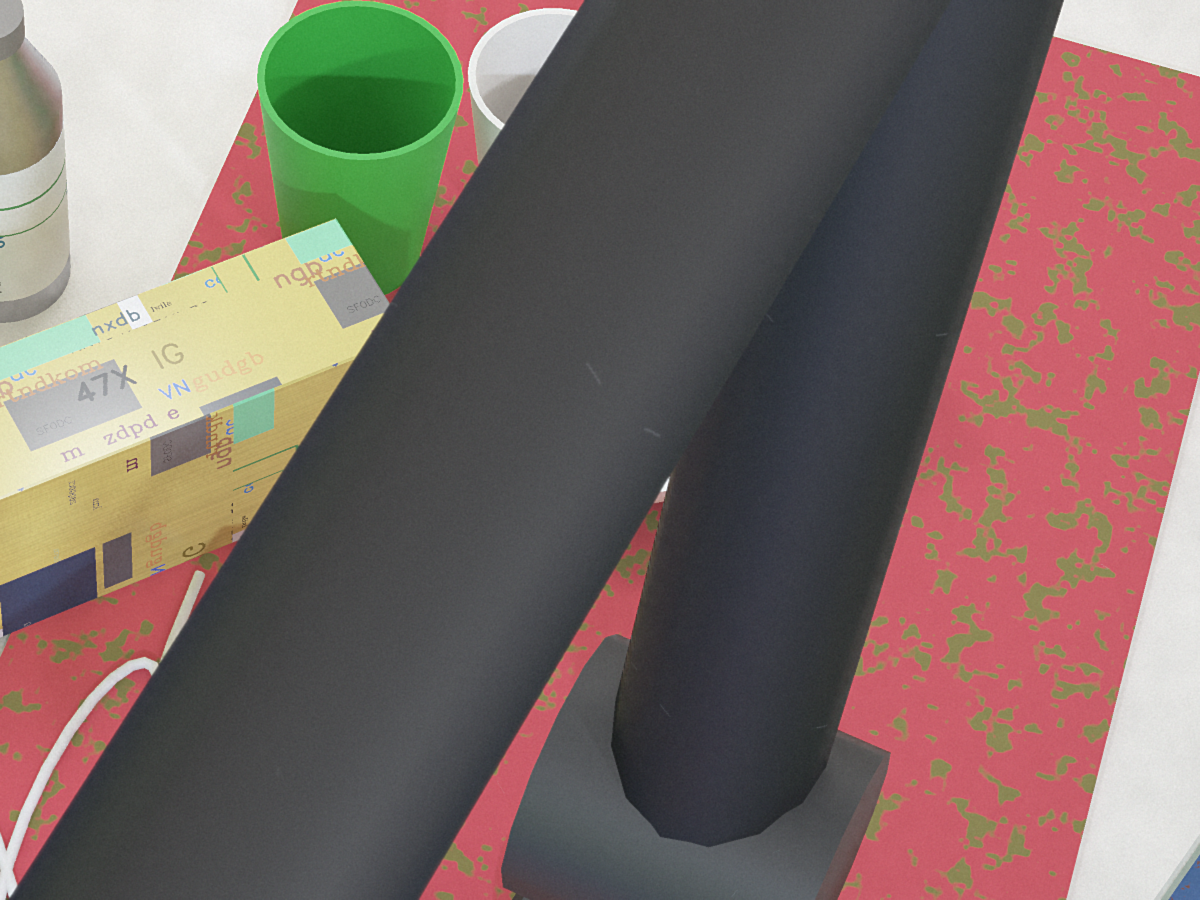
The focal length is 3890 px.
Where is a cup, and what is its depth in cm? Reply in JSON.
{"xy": [360, 107], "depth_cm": 160.0}
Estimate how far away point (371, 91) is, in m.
1.59
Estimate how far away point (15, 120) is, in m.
1.50
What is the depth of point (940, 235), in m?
1.07
